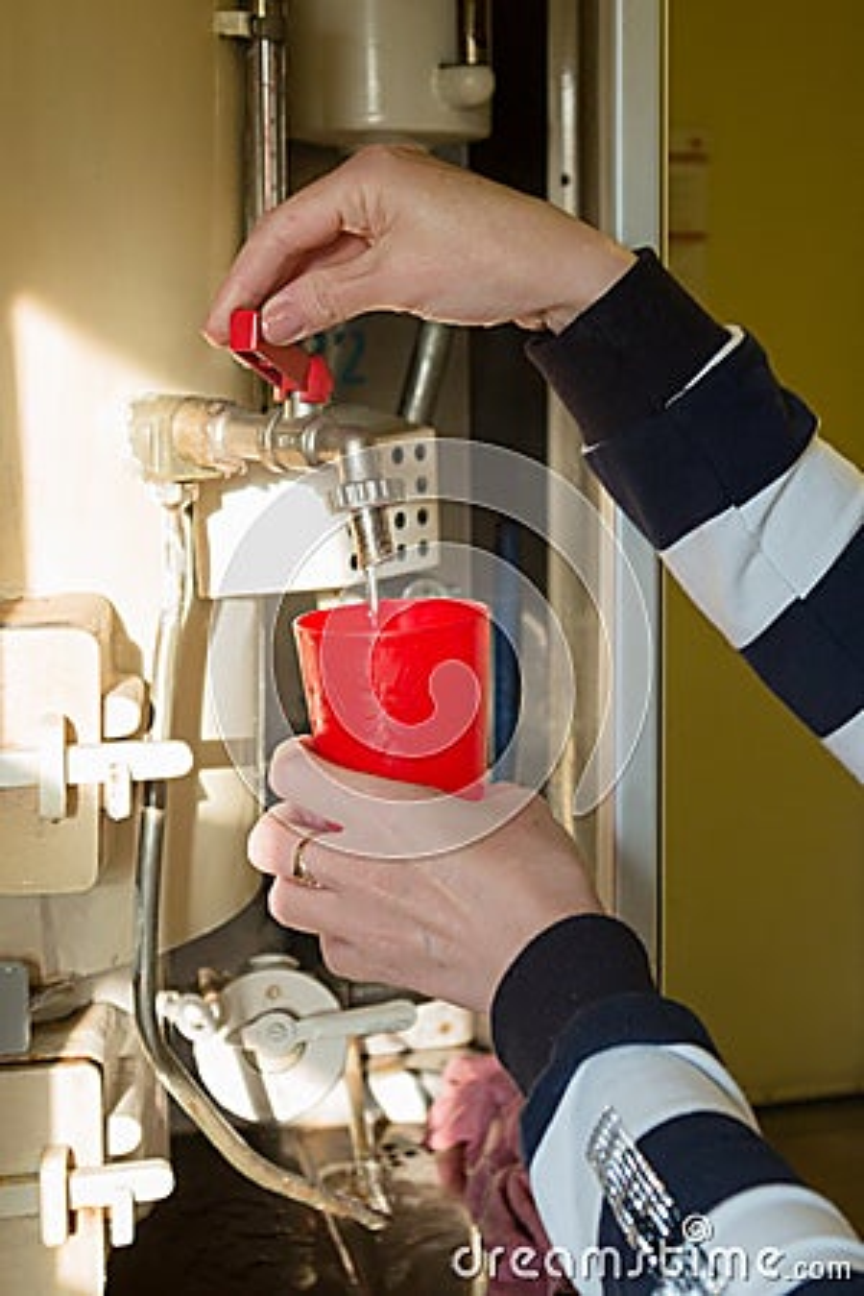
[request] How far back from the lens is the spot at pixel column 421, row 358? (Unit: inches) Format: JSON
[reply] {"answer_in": 60.0}
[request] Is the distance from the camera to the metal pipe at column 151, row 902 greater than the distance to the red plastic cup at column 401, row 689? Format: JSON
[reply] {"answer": true}
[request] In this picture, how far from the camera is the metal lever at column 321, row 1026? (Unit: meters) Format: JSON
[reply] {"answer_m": 1.488}
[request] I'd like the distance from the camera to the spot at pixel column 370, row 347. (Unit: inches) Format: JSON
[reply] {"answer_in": 61.9}
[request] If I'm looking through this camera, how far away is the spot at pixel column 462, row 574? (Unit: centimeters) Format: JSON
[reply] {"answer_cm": 134.3}
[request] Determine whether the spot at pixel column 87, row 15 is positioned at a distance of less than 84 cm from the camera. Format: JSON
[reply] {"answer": false}
